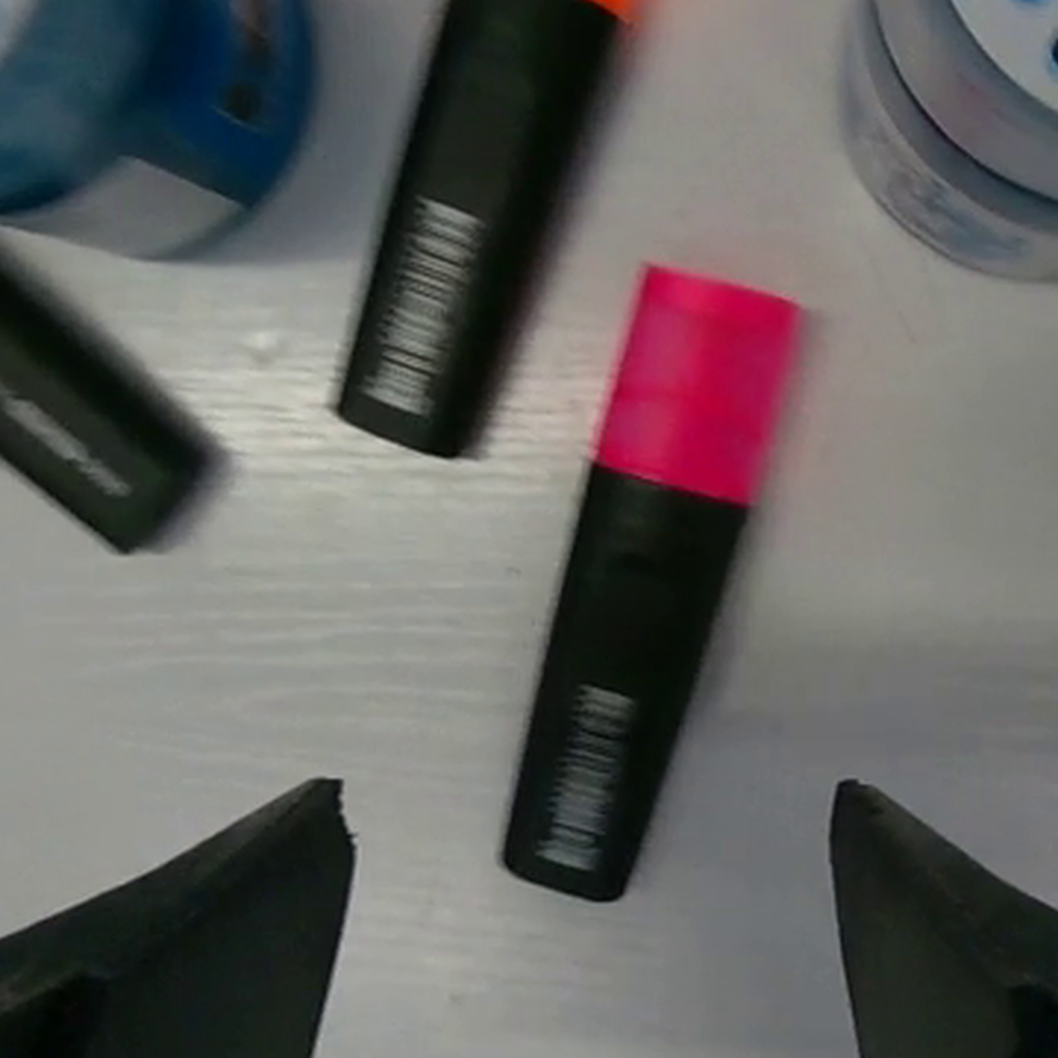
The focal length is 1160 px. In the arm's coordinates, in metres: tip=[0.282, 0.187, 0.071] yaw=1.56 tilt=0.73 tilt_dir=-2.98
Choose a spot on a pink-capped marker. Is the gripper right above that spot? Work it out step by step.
Pink-capped marker: pixel (650, 571)
Going straight down, the gripper lands at: (636, 744)
Gap right in the picture ≈ 0.003 m
Gap up in the picture ≈ 0.029 m
Picture right, in the arm's axes = (cos(yaw), sin(yaw)) = (cos(1.56), sin(1.56)) = (0.011, 1.000)
Picture up, in the arm's axes = (-sin(yaw), cos(yaw)) = (-1.000, 0.011)
Move = gap right × picture right + gap up × picture up = 0.003 × (0.011, 1.000) + 0.029 × (-1.000, 0.011) = (-0.029, 0.003) m
Goal = tip + move = (0.282, 0.187) + (-0.029, 0.003) = (0.253, 0.190) m
Distance to move = √((-0.029)² + 0.003²) = 0.029 m
Lined up (within 0.02 m)? 0.029 ≥ 0.02, so no
